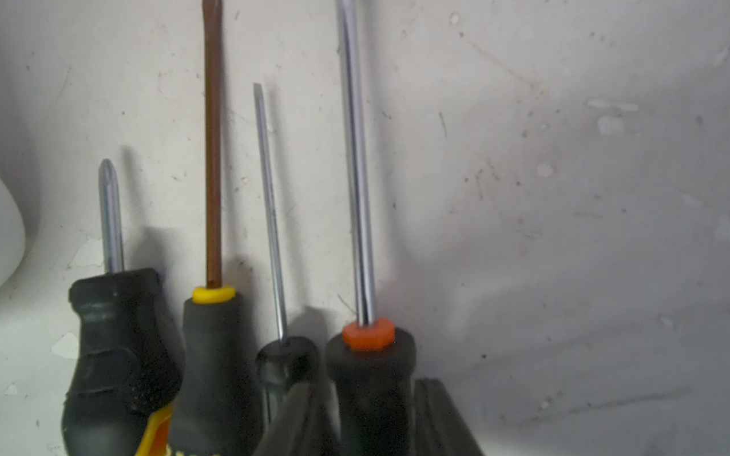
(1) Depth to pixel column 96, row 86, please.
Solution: ~0.146 m
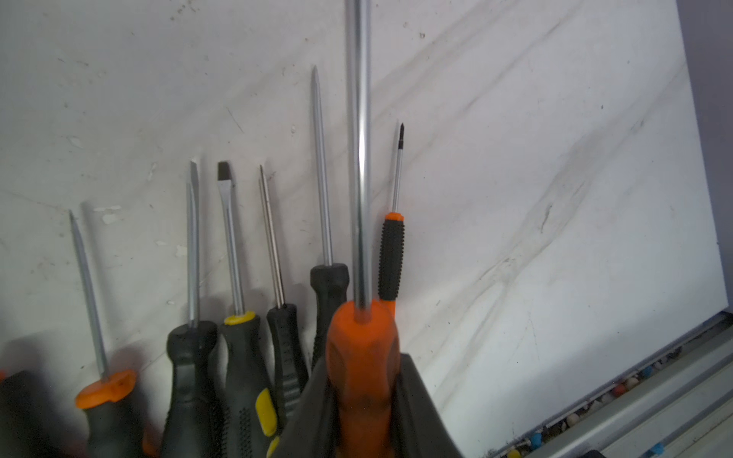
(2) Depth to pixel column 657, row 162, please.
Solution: ~0.208 m
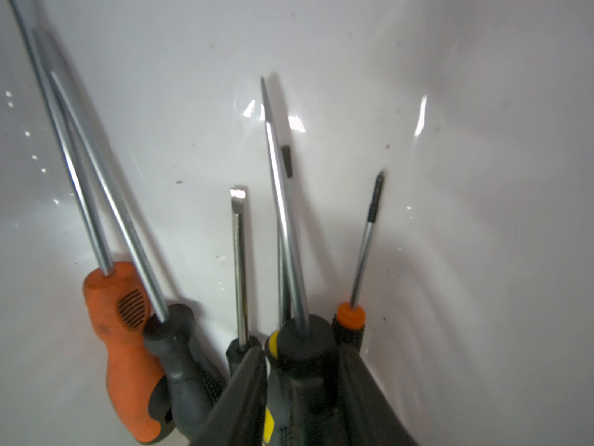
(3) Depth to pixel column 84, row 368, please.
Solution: ~0.131 m
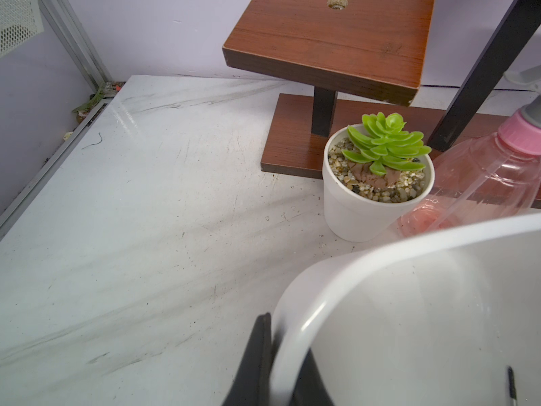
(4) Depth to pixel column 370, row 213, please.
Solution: ~0.184 m
